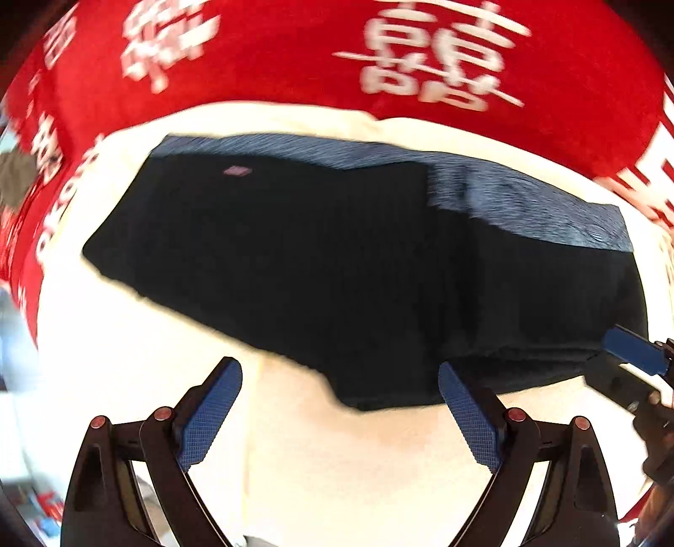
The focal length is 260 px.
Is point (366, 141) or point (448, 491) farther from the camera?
point (366, 141)

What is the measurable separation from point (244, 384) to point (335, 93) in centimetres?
33.0

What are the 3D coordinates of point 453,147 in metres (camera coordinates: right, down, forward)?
(0.124, -0.150, 0.235)

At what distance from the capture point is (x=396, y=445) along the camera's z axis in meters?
0.176

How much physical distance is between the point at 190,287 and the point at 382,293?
0.169m

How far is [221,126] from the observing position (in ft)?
0.887

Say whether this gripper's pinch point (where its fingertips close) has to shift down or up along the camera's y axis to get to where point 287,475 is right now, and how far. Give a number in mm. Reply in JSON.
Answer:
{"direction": "down", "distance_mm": 130}

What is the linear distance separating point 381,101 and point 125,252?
35.2 centimetres

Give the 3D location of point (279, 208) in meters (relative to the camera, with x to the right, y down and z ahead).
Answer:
(-0.053, -0.069, 0.220)

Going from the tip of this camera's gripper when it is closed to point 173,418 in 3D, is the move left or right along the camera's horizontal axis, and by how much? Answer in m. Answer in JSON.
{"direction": "left", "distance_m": 0.053}

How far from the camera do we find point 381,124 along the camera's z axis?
0.836ft

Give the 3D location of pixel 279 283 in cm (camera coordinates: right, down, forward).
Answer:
(-4.9, -0.2, 20.7)

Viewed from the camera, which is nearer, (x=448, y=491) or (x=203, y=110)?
(x=448, y=491)

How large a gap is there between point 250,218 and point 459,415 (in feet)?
0.708

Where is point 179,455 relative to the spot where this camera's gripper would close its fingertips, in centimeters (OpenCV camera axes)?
(-4.6, 1.4, -7.8)

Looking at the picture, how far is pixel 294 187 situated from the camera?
224 mm

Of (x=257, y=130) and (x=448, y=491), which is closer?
(x=448, y=491)

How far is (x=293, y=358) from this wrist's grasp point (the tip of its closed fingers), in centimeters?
8.2

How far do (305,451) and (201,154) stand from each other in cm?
32.7

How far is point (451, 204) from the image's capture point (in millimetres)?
195

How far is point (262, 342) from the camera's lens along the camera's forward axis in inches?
7.99

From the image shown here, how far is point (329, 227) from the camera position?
21.3 cm

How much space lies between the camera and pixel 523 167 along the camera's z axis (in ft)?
0.707

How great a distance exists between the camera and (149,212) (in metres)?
0.239

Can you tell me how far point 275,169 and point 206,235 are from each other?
9.1cm
